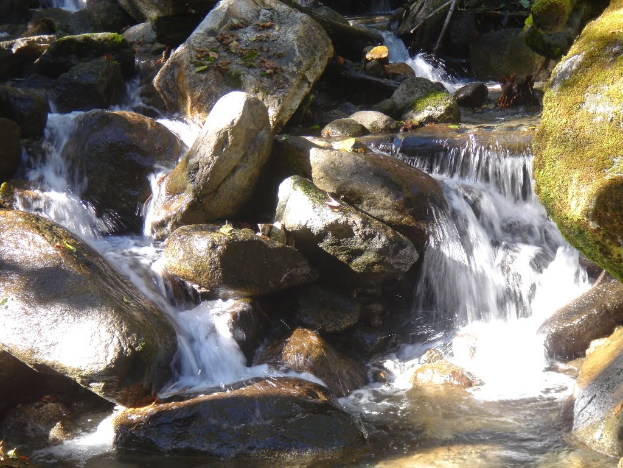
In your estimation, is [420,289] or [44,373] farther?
[420,289]

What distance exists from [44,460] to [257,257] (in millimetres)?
2393

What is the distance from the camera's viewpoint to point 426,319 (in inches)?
251

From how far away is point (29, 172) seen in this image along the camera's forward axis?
298 inches

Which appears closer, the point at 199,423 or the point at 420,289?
the point at 199,423

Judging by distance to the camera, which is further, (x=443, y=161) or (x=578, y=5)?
(x=443, y=161)

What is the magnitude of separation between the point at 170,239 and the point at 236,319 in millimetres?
1071

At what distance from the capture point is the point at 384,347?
6.03 metres

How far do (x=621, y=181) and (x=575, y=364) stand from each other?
3.01 metres

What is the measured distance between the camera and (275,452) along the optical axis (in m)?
3.96

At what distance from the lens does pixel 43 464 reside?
4008 mm

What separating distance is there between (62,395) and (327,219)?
2801mm

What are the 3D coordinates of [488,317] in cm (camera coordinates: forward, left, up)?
(641, -188, -88)

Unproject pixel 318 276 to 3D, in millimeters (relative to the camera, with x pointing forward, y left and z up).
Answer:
(6094, -71, -427)

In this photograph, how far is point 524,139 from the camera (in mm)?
7898

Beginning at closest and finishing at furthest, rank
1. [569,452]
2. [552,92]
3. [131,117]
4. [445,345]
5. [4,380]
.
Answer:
[552,92], [569,452], [4,380], [445,345], [131,117]

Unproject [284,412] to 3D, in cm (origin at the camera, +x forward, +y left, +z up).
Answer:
(421, 19, -125)

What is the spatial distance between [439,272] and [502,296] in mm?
735

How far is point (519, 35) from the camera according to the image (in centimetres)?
1221

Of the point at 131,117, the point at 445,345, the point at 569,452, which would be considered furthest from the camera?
the point at 131,117

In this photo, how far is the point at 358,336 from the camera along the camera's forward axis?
6.04 m

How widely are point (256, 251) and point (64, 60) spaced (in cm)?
675

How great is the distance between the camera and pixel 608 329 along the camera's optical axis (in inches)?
210
